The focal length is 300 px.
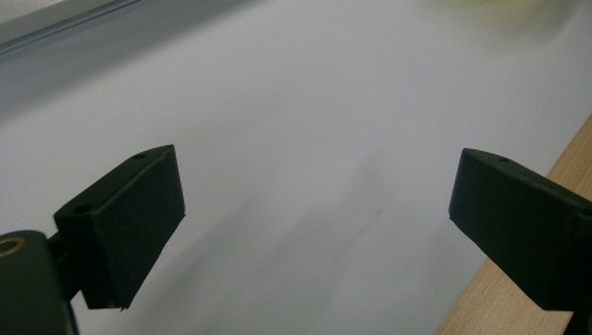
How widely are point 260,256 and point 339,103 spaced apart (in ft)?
0.298

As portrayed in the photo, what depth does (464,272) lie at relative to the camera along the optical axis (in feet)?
0.412

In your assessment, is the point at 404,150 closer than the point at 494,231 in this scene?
No

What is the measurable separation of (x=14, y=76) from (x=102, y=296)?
153mm

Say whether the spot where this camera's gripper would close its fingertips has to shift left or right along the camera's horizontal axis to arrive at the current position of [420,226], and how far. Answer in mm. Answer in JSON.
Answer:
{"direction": "right", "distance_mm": 45}

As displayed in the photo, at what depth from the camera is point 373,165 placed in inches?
5.80

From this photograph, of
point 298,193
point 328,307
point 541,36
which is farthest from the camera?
point 541,36

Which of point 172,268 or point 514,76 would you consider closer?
point 172,268

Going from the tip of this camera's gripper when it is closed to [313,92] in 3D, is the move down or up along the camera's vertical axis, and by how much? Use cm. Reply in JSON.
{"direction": "up", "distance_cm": 4.3}

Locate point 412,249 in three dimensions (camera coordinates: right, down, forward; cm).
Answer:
(4.9, 3.5, 12.9)

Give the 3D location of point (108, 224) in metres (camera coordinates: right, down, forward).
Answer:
(-0.040, 0.012, 0.063)

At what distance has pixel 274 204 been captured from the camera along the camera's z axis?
13.3 cm

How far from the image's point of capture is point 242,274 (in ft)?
0.385

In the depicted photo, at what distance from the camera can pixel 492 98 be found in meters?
0.178

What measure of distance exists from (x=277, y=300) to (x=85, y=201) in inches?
2.98

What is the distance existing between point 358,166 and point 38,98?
16.1cm

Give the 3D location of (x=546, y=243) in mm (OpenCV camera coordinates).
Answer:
(53, 16, 64)

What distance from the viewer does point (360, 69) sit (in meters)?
0.179

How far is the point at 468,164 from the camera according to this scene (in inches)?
3.47

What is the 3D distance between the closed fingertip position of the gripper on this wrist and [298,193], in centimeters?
2.8

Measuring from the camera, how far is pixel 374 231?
13.1 cm

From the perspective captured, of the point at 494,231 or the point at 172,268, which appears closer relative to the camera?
the point at 494,231

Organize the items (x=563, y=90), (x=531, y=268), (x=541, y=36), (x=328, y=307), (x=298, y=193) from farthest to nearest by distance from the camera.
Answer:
(x=541, y=36) > (x=563, y=90) > (x=298, y=193) > (x=328, y=307) > (x=531, y=268)

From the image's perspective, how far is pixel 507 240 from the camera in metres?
0.074

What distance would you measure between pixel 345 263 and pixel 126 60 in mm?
156

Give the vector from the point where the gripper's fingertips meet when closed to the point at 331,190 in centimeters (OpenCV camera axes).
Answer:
(0.6, 0.8, 2.7)
